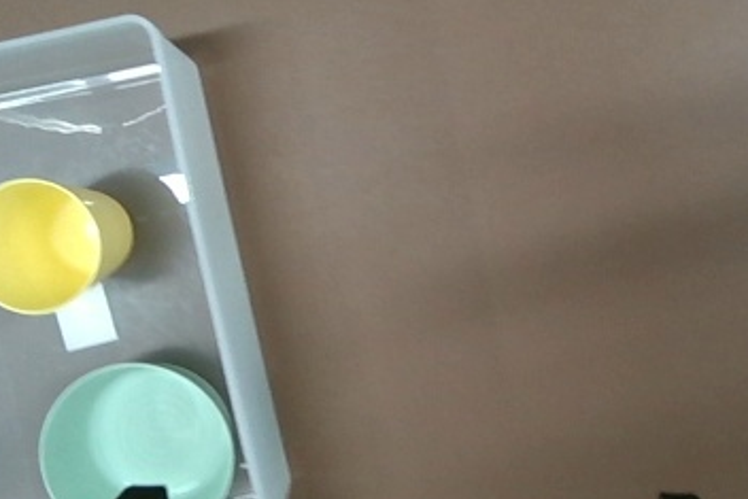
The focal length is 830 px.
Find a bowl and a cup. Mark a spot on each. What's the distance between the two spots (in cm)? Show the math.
Bowl: at (139, 451), depth ≈ 55.3 cm
Cup: at (37, 245), depth ≈ 50.6 cm
Gap across the image ≈ 14.7 cm
Depth gap = 55.3 - 50.6 = 4.7 cm
Straight-line distance = √(gap across the image² + depth gap²) = √(14.7² + 4.7²) = 15.4 cm
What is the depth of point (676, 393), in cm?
56.4
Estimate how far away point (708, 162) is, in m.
0.55
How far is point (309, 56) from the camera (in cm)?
53.9
